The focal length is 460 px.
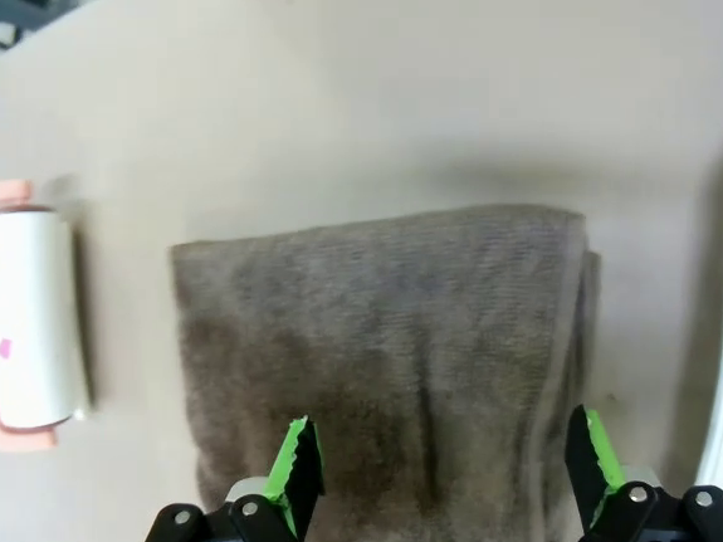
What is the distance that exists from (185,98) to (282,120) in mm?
53

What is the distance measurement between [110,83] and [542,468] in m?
0.26

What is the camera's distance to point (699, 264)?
0.13m

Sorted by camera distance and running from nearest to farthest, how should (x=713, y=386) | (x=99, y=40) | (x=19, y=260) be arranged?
(x=713, y=386) → (x=19, y=260) → (x=99, y=40)

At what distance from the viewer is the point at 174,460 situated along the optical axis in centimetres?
20.2

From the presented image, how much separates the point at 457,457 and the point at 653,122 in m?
0.14

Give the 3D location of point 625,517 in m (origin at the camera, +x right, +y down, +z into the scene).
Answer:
(0.053, 0.048, 0.071)

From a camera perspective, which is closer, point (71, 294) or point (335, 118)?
point (335, 118)

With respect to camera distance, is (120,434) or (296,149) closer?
(296,149)

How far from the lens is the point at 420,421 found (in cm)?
15.2

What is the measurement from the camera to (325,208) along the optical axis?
0.17 m

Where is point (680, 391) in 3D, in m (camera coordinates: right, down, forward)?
(0.116, 0.042, 0.134)

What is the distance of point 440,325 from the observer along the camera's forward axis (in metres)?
0.15

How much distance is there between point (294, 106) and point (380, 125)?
36 mm

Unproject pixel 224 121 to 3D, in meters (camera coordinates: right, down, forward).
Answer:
(-0.057, -0.064, 0.181)

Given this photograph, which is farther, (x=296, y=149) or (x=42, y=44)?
(x=42, y=44)

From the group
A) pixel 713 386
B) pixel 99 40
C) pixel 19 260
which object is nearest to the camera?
pixel 713 386

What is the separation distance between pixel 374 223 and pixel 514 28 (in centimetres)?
8.9

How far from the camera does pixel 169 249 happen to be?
193 mm

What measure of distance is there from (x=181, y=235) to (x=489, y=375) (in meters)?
0.14

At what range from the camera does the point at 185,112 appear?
0.613ft

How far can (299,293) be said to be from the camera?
0.16m

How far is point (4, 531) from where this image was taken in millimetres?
289
